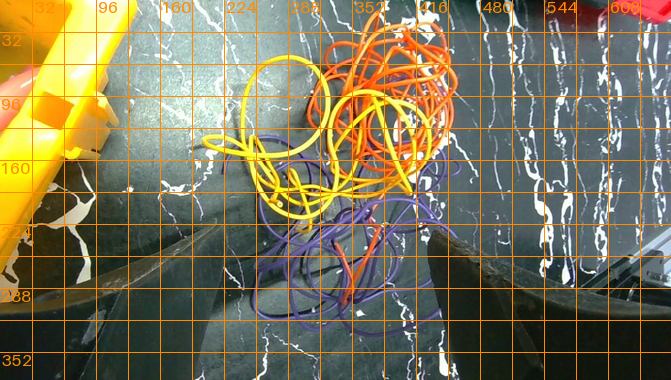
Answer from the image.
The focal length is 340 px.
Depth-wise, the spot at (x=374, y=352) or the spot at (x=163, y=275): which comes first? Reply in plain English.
Of the spot at (x=374, y=352) and the spot at (x=163, y=275), the one in front from the camera's view is the spot at (x=163, y=275).
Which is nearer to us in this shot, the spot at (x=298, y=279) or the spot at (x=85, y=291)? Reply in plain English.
Of the spot at (x=298, y=279) and the spot at (x=85, y=291), nearest the camera position is the spot at (x=85, y=291).
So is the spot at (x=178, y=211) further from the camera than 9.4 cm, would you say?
yes
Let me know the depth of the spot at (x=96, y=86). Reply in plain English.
The scene depth at the spot at (x=96, y=86) is 8 cm.
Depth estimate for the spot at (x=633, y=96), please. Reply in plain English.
The camera sees the spot at (x=633, y=96) at a depth of 39 cm.
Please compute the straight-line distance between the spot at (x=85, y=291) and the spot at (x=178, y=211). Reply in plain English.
The vector from the spot at (x=85, y=291) to the spot at (x=178, y=211) has a length of 9 cm.
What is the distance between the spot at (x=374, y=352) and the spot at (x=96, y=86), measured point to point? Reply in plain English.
The spot at (x=96, y=86) lies at a distance from the spot at (x=374, y=352) of about 22 cm.
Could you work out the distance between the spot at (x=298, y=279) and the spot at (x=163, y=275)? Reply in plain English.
The spot at (x=298, y=279) and the spot at (x=163, y=275) are 11 cm apart.
